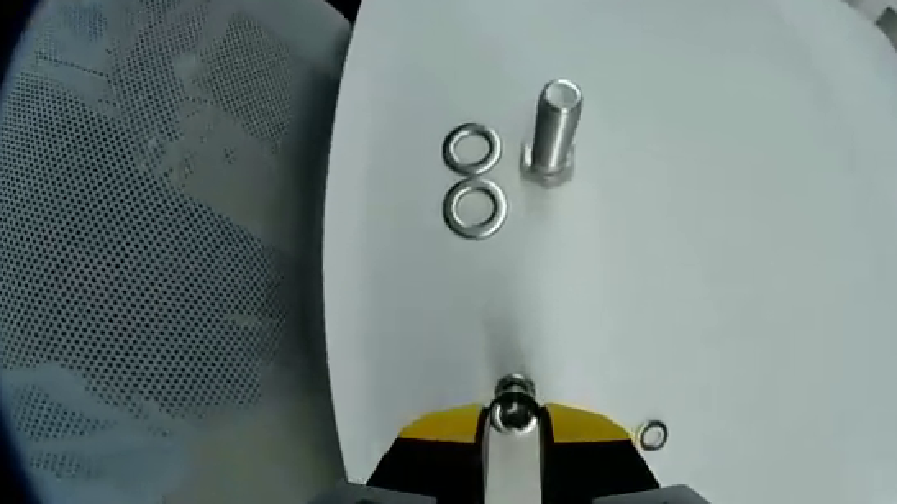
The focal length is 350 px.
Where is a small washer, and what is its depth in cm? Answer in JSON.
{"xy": [469, 130], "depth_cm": 20.8}
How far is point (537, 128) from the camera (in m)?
0.158
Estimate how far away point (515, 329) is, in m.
0.181
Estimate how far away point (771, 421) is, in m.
0.163
